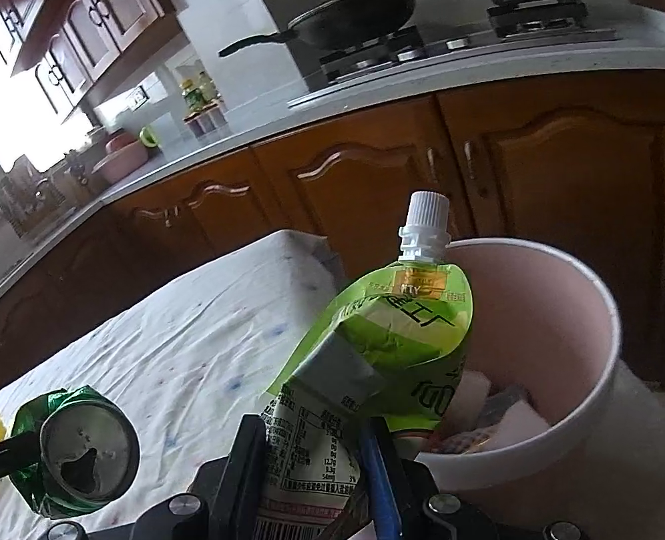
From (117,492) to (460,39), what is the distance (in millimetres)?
839

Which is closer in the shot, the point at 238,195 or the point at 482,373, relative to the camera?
the point at 482,373

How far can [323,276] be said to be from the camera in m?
0.467

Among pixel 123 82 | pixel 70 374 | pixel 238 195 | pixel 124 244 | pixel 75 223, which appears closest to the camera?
pixel 70 374

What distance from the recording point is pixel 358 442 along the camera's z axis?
107mm

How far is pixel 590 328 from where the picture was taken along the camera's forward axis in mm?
252

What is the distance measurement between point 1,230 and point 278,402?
2.077 meters

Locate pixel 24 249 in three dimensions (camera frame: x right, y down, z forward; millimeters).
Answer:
(-1439, -147, 1546)

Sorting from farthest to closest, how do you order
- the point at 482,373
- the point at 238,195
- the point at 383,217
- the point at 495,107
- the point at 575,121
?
the point at 238,195, the point at 383,217, the point at 495,107, the point at 575,121, the point at 482,373

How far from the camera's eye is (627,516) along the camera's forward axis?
0.261 m

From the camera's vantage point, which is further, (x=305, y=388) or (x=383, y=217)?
(x=383, y=217)

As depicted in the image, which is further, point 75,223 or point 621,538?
point 75,223

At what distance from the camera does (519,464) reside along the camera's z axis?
0.167 meters

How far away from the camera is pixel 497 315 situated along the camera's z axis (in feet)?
1.141

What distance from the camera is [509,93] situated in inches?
22.96

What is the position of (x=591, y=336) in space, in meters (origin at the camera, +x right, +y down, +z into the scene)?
(0.187, 0.042, 0.251)

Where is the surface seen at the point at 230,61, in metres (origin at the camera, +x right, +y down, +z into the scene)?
(-0.311, -0.673, 1.162)

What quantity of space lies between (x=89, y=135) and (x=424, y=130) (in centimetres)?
203.8

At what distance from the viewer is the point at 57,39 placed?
1.359m

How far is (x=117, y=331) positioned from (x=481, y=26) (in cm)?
113.7

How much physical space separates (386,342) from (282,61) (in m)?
1.161

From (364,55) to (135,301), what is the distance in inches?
49.70

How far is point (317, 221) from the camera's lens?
0.989m
